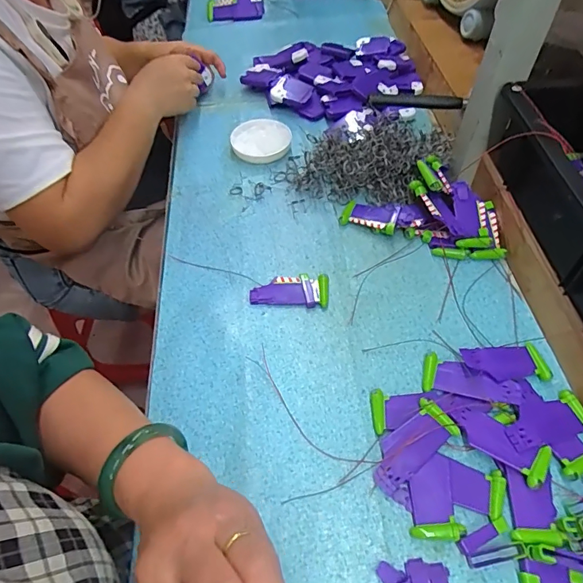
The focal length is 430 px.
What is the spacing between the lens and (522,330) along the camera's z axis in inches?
18.46

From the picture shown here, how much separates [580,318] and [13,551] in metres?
0.469

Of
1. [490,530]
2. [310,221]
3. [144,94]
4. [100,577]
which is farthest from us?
[144,94]

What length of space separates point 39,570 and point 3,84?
1.681 ft

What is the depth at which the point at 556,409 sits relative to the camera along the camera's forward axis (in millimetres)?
408

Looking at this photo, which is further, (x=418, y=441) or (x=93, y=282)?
(x=93, y=282)

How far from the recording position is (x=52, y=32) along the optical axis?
1.996 ft

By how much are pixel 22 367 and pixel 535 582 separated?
1.428 feet

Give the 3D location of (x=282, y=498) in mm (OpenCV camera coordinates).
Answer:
(-8, 184, 380)

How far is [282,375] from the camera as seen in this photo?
0.448 m

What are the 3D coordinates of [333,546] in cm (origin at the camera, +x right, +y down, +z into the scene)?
(3.5, 21.2, 35.7)

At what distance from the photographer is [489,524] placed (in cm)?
35.6

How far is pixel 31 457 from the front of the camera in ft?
0.921

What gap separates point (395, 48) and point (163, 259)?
58.1 cm

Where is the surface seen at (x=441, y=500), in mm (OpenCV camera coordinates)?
(130, 181, 371)

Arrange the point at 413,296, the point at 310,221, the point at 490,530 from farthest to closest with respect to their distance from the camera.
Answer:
the point at 310,221, the point at 413,296, the point at 490,530

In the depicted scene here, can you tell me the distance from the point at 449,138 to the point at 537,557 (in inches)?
19.88

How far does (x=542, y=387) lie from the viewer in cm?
42.7

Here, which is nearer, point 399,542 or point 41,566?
point 41,566

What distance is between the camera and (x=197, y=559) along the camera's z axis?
214mm

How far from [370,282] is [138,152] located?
1.217 feet

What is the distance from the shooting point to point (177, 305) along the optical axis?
1.652 feet

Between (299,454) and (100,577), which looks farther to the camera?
(299,454)
